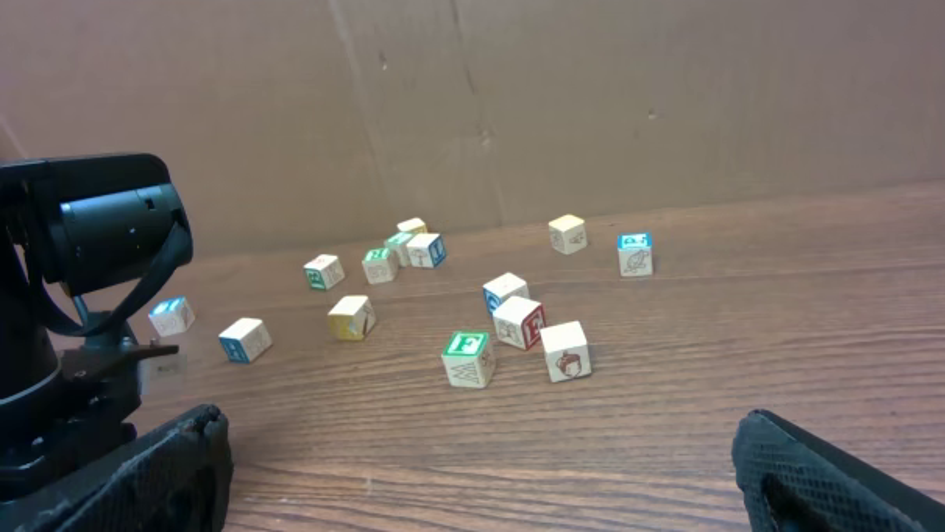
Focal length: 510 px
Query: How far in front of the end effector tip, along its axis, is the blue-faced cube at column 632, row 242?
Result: about 37 cm
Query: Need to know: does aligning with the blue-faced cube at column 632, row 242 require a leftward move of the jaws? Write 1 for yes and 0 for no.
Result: 0
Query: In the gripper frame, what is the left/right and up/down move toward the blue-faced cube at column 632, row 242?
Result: right: 13 cm, down: 12 cm
